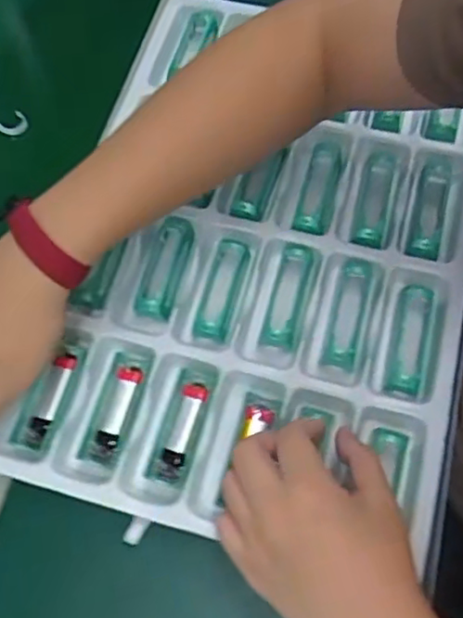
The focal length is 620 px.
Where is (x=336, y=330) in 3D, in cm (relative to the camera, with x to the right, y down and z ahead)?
(8.0, 1.6, 46.8)

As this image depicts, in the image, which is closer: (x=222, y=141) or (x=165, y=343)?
(x=222, y=141)

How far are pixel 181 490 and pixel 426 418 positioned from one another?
0.177 m

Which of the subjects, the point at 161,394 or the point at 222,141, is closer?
the point at 222,141

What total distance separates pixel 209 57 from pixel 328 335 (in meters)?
0.217

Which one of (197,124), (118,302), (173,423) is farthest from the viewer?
(118,302)

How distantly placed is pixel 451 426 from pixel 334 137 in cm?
25.3

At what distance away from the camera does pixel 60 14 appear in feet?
2.354

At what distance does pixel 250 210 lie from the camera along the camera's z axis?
0.494m

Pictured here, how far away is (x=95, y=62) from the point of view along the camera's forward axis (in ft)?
2.491

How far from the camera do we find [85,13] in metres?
0.731

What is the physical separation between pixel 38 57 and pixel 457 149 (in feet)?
1.611

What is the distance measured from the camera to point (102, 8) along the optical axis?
0.738 metres

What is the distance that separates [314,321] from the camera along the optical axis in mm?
469

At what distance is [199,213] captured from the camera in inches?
19.60

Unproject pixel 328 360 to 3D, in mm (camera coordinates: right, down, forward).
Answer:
(74, 39, 470)

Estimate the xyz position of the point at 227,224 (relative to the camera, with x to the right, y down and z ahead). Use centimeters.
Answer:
(-0.3, -6.9, 49.8)

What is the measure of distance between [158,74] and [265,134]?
0.201 m

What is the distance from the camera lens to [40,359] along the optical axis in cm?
41.4

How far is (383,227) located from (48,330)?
0.870 ft

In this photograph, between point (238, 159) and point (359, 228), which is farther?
point (359, 228)

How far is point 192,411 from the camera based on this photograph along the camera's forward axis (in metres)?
0.443

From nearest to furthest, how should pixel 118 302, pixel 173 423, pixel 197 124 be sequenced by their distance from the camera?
pixel 197 124 < pixel 173 423 < pixel 118 302
